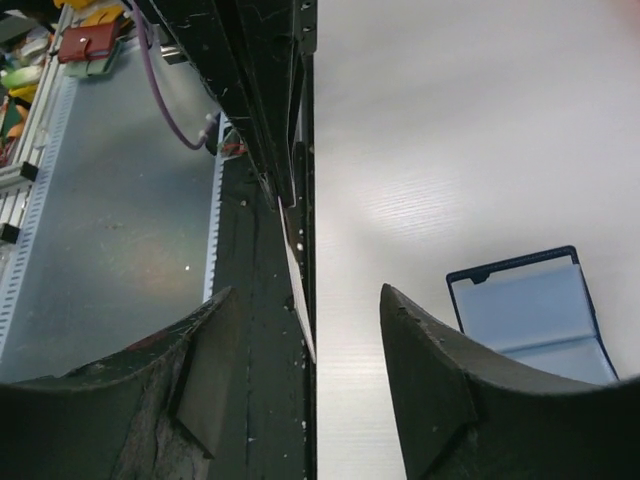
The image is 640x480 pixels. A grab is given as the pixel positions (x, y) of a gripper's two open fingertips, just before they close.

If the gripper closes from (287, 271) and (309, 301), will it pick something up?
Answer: No

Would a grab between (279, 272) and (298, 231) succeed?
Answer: Yes

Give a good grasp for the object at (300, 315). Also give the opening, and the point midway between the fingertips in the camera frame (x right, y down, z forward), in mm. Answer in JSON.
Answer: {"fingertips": [[284, 294], [312, 285]], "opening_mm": 33, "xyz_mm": [-23, 50, 422]}

